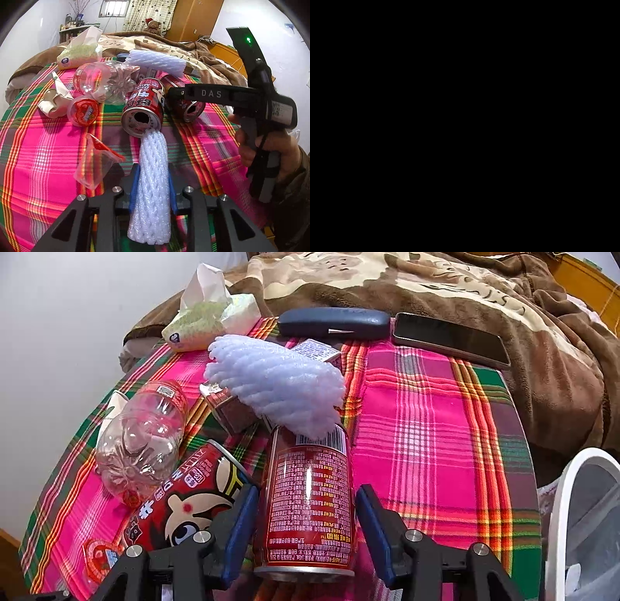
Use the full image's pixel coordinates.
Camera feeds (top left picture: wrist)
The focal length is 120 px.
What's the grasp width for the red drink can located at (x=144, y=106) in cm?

~4.6 centimeters.

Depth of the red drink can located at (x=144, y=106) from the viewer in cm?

~12.4 centimeters.

